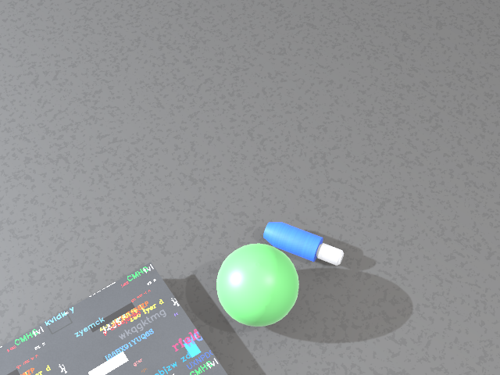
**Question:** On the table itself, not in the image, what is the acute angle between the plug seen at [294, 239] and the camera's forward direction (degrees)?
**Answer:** 65°

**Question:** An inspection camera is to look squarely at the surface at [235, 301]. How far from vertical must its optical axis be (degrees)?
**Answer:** 62°

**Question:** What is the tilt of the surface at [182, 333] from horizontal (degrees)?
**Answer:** 0°

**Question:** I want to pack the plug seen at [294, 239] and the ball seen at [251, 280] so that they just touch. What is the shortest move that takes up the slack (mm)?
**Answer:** 14 millimetres

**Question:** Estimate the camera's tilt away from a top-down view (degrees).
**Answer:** 35°

